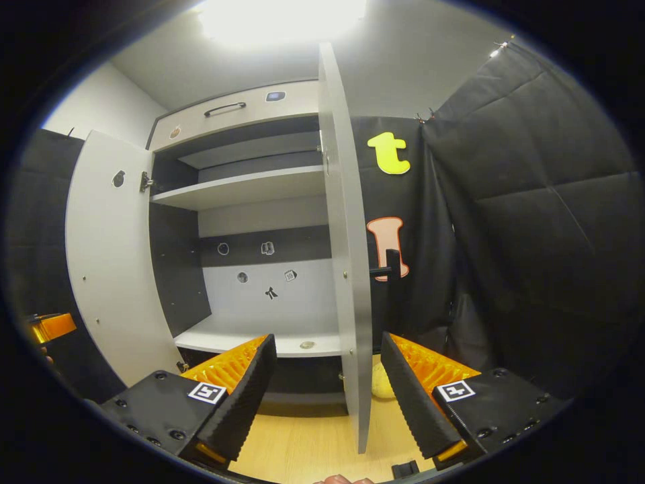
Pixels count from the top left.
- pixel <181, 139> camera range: 40 cm
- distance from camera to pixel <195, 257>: 59 cm
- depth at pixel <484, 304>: 68 cm
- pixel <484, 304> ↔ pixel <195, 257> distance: 110 cm
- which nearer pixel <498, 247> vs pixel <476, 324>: pixel <498, 247>
